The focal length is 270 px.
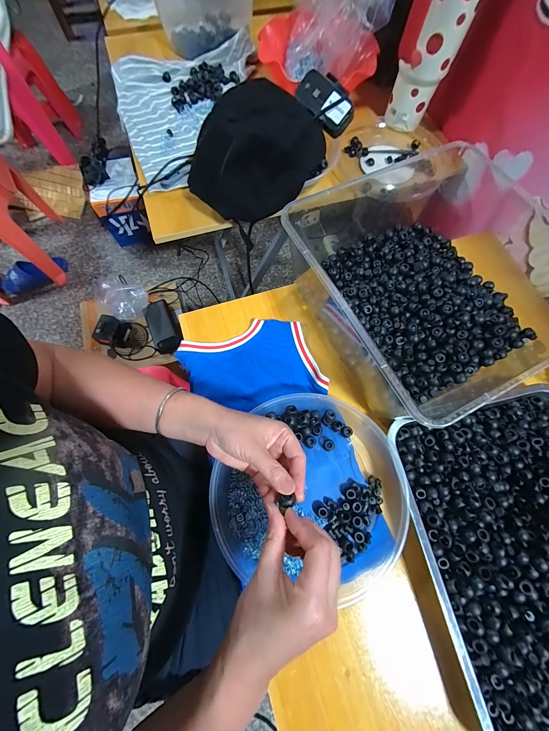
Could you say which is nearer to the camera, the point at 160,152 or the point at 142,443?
the point at 142,443

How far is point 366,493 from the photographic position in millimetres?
347

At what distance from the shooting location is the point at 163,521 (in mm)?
296

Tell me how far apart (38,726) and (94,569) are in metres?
0.065

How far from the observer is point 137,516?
231 millimetres

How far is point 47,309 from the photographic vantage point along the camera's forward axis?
1.126m

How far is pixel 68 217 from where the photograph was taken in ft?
4.348

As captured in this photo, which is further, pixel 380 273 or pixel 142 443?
pixel 380 273

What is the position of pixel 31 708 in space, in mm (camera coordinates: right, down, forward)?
(-128, 180, 141)

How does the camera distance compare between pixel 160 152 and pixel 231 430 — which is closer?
pixel 231 430

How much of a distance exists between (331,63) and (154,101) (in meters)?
0.422

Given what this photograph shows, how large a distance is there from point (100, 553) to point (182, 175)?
55.7 cm

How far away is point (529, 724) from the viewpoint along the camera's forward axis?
28.0 centimetres

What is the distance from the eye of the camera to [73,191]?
4.274 feet

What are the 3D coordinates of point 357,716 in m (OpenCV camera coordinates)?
(0.090, 0.379, 0.290)

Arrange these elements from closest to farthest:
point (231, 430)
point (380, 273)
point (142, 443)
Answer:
point (231, 430), point (142, 443), point (380, 273)

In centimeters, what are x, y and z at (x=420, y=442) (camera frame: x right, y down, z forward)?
(19.6, 10.3, 36.1)

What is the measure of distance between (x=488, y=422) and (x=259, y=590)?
14.17 inches

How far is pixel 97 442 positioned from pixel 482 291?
537 millimetres

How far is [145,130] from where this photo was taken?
54.8cm

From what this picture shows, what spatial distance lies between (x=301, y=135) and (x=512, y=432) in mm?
517

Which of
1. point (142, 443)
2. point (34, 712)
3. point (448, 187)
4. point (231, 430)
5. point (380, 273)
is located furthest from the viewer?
point (448, 187)

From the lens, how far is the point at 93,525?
0.625 ft
